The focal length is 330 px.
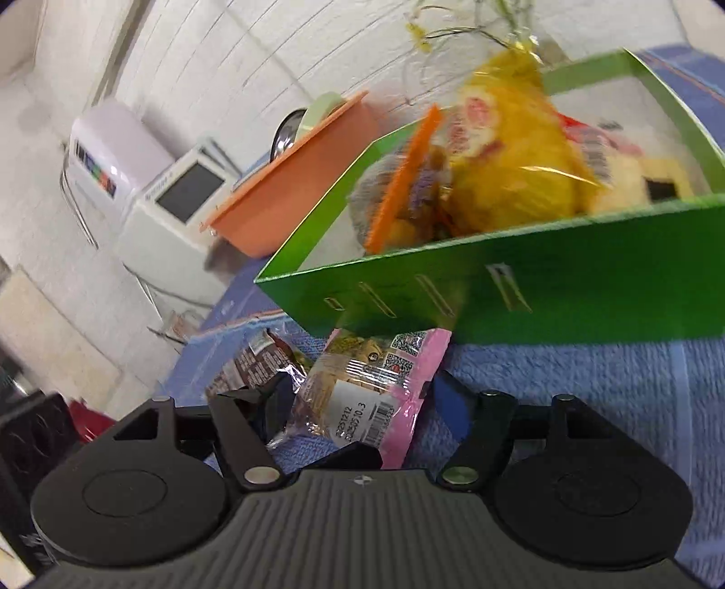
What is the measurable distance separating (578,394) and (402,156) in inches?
5.11

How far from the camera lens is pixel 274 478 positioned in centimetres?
5.5

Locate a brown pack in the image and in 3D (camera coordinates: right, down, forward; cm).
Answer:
(254, 358), at (-8.4, 5.0, 24.4)

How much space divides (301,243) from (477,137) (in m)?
0.183

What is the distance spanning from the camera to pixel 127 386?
0.854 m

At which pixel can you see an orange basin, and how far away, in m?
[290, 186], 0.401 m

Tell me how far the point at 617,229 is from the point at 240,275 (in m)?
0.609

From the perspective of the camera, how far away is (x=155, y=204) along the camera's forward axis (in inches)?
23.97

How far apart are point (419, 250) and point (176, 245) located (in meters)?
0.684

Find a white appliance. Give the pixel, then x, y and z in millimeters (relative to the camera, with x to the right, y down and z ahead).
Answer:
(172,195), at (-425, -216, 638)

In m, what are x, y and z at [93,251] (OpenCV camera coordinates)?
(-0.886, -0.136, 0.833)

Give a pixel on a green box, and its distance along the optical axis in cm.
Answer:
(567, 290), 11.2 cm

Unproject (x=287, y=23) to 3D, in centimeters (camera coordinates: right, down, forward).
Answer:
(-13.6, -47.7, 44.4)

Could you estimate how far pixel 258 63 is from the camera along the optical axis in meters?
0.522

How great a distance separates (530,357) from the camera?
0.144 metres

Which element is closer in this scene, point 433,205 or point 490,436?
point 490,436

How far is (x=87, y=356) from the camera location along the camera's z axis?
0.770 meters

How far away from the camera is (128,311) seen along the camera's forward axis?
0.907 m

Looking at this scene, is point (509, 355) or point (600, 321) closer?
point (600, 321)

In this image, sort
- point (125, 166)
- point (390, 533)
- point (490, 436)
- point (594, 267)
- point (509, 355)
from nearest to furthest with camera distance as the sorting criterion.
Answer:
point (390, 533)
point (490, 436)
point (594, 267)
point (509, 355)
point (125, 166)

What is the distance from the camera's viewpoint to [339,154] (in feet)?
1.333

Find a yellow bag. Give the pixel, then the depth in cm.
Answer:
(512, 168), 10.9 cm
